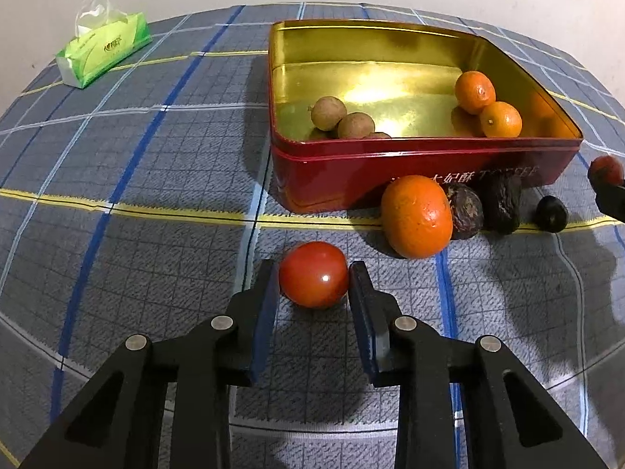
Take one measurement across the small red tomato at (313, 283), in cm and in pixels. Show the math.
Actual span ~ 2.8 cm
Opposite edges: (313, 241), (313, 308)
Span in pixels = 308 - 241 = 67 px
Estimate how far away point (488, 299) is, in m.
0.13
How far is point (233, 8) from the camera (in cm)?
41.8
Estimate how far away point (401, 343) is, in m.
0.07
